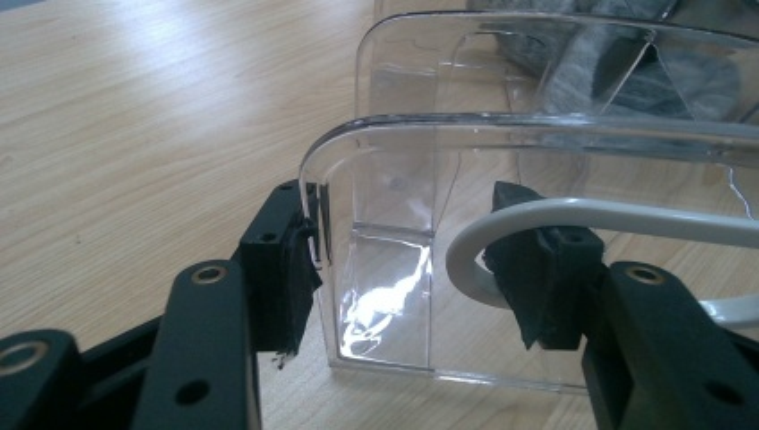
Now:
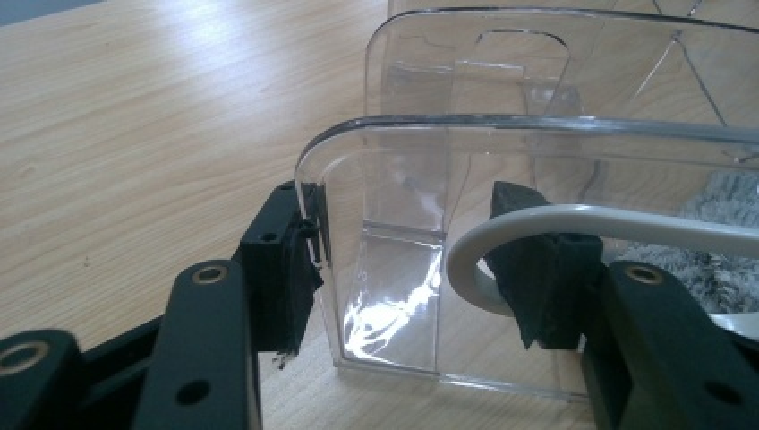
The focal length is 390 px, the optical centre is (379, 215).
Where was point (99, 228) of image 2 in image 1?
[87, 208]
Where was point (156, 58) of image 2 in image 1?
[127, 49]
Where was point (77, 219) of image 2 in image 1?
[64, 201]
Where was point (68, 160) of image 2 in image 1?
[47, 147]
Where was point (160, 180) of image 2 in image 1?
[144, 161]
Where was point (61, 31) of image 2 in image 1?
[22, 25]
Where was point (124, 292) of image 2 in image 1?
[119, 264]
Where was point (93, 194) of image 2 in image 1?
[78, 178]
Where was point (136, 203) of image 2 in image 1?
[123, 183]
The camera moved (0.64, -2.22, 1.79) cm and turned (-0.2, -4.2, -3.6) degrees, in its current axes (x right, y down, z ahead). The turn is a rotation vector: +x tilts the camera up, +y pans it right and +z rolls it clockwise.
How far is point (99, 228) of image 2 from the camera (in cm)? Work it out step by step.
In image 1: (87, 208)
Lens distortion: small
Without the rotation = (87, 208) rotated by (0.2, 4.2, 3.6) degrees = (130, 190)
Shift in y = 190 − 228 = -38 px
Pixels from centre = 190 − 215 = -25 px
Depth = (focal length × move down − pixels from centre × move ahead) ÷ shift = (390 × (-2.22) − (-25) × 1.79) ÷ (-38) = (-865.8 − (-44.75)) ÷ (-38) = -821.05 ÷ (-38) = 21.6 cm
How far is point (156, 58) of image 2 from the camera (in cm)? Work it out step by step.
In image 1: (127, 49)
Lens distortion: small
Without the rotation = (127, 49) rotated by (0.2, 4.2, 3.6) degrees = (176, 40)
Shift in x = 176 − 156 = 20 px
Pixels from centre = 176 − 379 = -203 px
Depth = (focal length × move right − pixels from centre × move ahead) ÷ shift = (390 × 0.64 − (-203) × 1.79) ÷ 20 = (249.6 − (-363.37)) ÷ 20 = 612.97 ÷ 20 = 30.6 cm
